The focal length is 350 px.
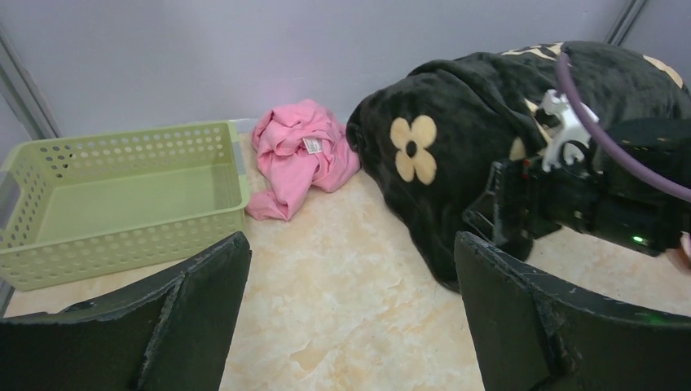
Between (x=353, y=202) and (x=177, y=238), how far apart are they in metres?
0.266

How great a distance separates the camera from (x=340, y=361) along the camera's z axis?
1.281 feet

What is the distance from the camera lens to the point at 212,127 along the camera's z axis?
0.571 metres

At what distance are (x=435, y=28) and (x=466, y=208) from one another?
443mm

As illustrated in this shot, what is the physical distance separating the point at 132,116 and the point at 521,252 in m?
0.690

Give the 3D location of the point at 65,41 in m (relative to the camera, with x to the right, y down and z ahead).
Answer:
(-0.444, -0.239, 0.541)

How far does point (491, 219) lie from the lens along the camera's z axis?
0.416m

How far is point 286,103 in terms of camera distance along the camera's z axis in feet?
2.386

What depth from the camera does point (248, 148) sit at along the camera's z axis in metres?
0.662

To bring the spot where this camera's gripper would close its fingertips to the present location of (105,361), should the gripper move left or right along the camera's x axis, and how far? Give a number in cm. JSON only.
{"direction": "left", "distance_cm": 4.4}

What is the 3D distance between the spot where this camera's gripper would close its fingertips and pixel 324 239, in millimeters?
372

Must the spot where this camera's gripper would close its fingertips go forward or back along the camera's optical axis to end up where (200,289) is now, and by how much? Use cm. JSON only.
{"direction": "back", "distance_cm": 5.0}

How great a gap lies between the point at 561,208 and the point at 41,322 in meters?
0.416

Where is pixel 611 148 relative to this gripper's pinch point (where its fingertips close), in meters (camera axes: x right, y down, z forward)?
(0.206, -0.057, 0.127)

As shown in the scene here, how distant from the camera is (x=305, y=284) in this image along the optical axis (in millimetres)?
458

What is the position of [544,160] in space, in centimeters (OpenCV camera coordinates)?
(20.9, -3.8, 37.8)

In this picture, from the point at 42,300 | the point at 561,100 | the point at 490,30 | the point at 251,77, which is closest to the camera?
the point at 561,100

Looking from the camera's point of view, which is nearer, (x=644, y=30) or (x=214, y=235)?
(x=214, y=235)

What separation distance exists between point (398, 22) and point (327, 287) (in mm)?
528

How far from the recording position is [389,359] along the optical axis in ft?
1.300

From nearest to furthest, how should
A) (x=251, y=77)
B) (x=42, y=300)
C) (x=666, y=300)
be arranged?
(x=42, y=300) → (x=666, y=300) → (x=251, y=77)

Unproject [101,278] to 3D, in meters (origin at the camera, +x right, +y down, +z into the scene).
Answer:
(-0.313, 0.104, 0.436)

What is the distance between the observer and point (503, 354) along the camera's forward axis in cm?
10.1

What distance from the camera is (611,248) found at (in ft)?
1.811

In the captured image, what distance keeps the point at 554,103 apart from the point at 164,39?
0.589 m

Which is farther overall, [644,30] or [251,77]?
[644,30]

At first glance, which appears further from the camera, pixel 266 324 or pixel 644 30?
pixel 644 30
